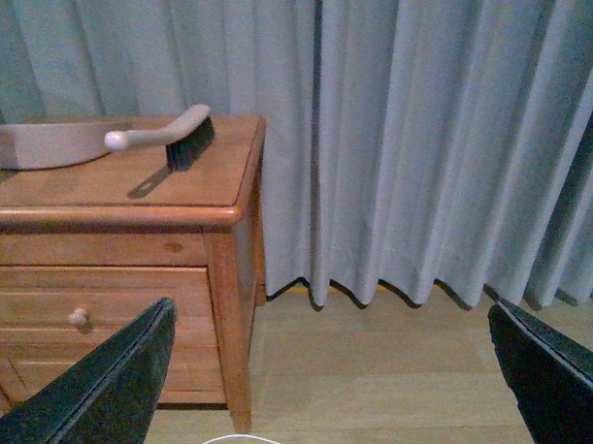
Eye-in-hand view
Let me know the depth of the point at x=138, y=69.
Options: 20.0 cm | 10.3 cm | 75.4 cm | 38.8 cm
75.4 cm
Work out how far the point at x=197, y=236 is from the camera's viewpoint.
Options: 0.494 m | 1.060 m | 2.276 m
0.494 m
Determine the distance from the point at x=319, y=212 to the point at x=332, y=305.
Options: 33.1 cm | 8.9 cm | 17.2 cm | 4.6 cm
33.1 cm
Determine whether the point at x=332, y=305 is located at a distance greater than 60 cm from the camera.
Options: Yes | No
Yes
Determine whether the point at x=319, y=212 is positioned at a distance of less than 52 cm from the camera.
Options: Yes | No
No
